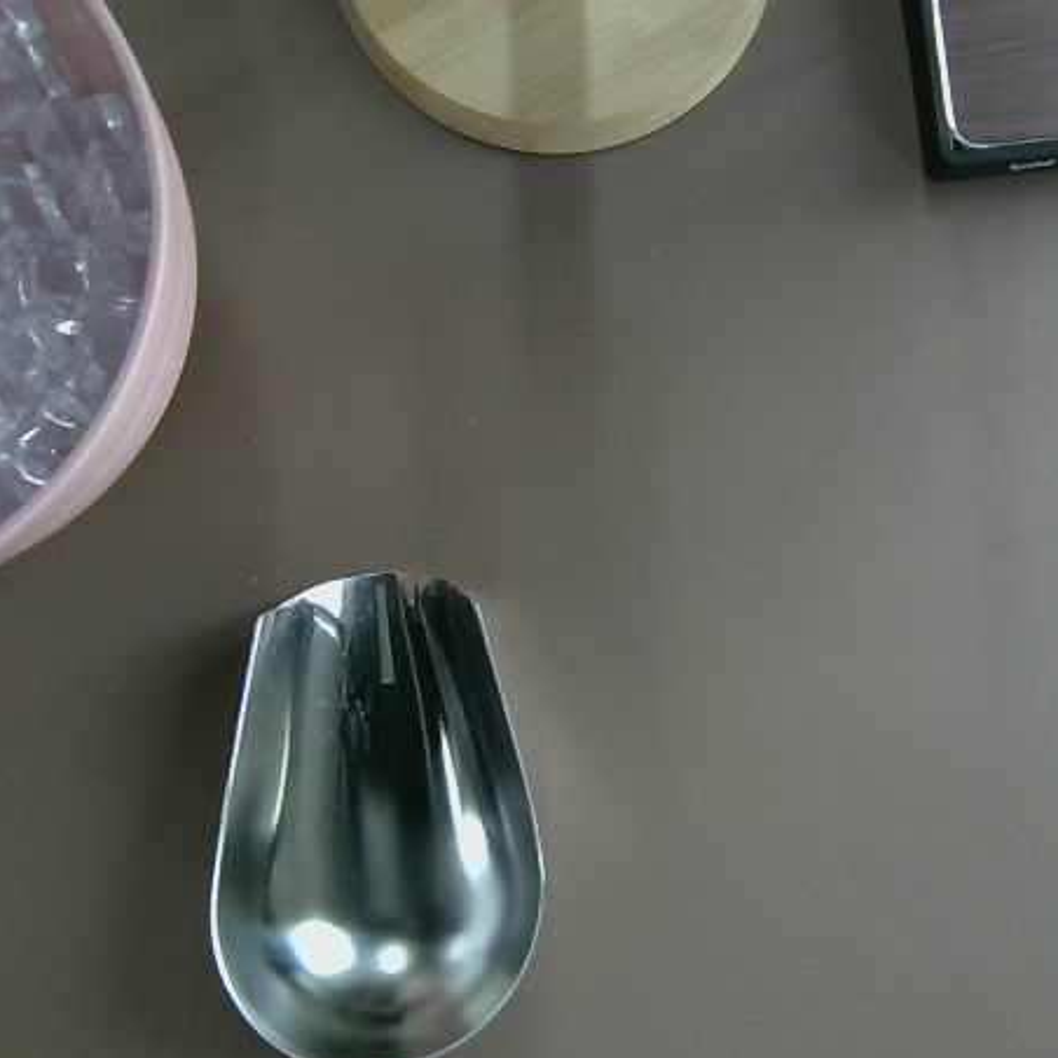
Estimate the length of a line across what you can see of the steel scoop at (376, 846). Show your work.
Physical size ≈ 9.7 cm
Endpoints: (220, 824), (542, 870)
Size in pixels = sqrt((542 - 220)^2 + (870 - 824)^2) = 325 px
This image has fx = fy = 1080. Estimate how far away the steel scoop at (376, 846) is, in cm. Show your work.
Depth = focal length * physical size / size in pixels = 1080 * 9.7 / 325 = 32.2 cm
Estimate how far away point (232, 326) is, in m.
0.359
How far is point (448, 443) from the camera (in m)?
0.360
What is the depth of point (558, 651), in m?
0.359
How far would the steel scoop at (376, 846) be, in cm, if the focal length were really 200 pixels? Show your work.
Depth = focal length * physical size / size in pixels = 200 * 9.7 / 325 = 6.0 cm
